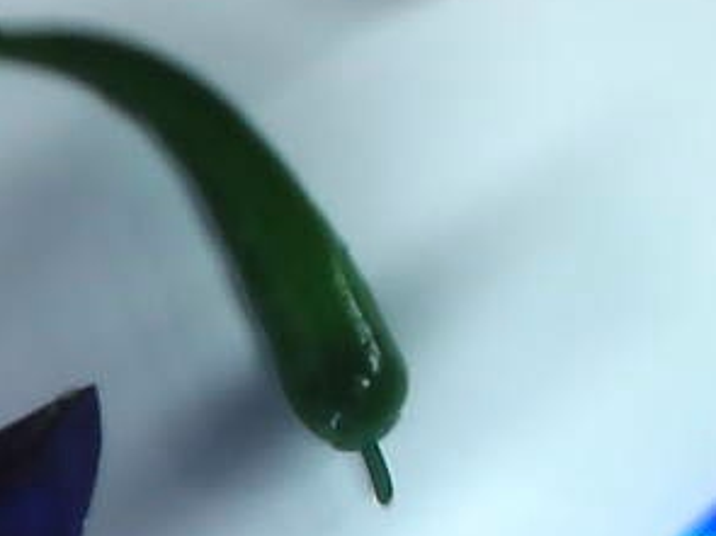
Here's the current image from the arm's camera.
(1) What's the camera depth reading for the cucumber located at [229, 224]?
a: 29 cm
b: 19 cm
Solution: a
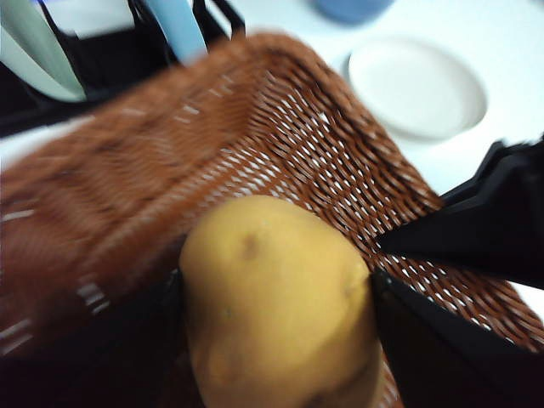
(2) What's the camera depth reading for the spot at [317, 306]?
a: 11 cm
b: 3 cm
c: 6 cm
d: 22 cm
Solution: a
